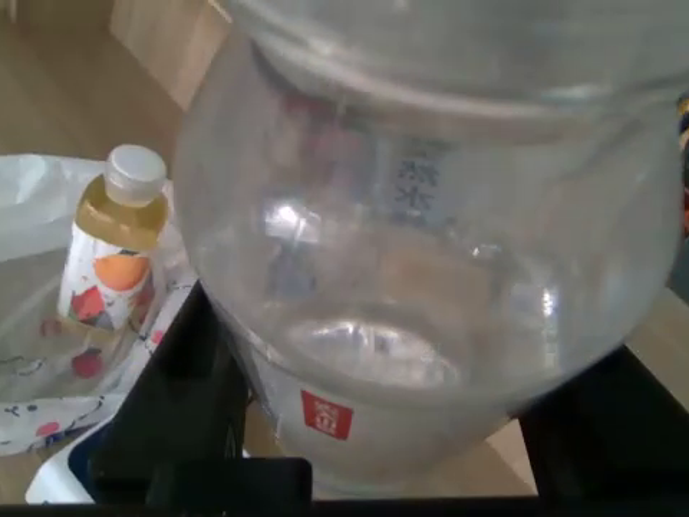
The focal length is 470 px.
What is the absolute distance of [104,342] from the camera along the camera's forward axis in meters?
0.395

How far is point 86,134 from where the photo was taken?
489 mm

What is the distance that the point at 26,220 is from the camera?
380mm

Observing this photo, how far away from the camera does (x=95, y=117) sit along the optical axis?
52.0cm

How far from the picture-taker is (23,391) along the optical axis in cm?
34.0

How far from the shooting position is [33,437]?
11.37 inches

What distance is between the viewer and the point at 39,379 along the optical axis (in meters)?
0.350

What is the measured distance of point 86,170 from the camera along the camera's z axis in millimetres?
393

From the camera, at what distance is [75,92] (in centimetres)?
53.2
